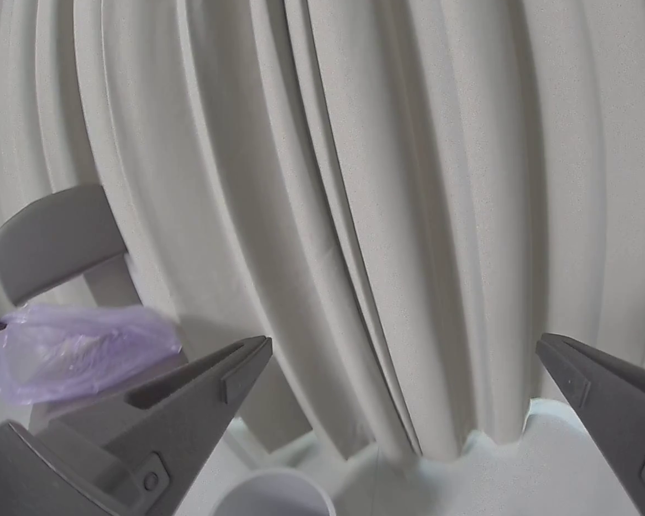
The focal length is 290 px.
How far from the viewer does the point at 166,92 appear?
1.510ft

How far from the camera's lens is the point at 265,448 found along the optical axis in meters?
0.743

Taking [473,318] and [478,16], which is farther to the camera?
[473,318]

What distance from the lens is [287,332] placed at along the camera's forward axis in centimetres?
52.4

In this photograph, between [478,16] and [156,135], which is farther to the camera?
[156,135]

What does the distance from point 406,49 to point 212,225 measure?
0.463 meters

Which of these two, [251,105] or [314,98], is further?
[251,105]

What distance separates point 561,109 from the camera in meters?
0.281

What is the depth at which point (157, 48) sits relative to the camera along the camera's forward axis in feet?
1.399

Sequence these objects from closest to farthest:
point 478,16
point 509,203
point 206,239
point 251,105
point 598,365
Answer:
point 598,365
point 478,16
point 509,203
point 251,105
point 206,239

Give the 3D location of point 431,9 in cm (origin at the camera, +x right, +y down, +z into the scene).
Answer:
(12.5, -32.0, 26.1)

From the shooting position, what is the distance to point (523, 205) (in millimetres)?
323

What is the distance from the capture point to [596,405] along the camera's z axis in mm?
53

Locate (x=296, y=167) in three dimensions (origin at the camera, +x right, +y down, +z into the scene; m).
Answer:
(-0.036, -0.112, 0.356)

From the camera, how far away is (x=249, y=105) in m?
0.405

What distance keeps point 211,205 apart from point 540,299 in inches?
25.89

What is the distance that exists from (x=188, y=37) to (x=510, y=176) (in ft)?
1.668

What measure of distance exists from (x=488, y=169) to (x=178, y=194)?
529 millimetres

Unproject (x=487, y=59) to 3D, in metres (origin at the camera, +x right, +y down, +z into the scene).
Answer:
(0.191, -0.237, 0.249)

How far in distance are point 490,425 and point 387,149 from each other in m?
0.631

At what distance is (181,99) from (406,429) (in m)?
0.781

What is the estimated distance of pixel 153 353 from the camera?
0.514 m

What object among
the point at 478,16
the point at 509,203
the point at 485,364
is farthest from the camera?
the point at 485,364
